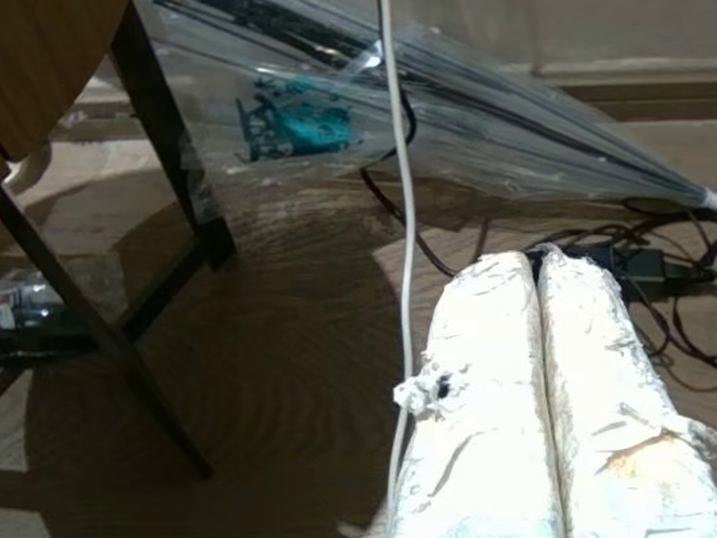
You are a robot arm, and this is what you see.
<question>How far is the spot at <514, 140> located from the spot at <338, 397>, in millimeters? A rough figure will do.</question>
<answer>289 millimeters</answer>
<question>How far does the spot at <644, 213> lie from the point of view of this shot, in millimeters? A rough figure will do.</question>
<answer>844 millimeters</answer>
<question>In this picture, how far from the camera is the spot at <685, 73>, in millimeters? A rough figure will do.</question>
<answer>781 millimeters</answer>
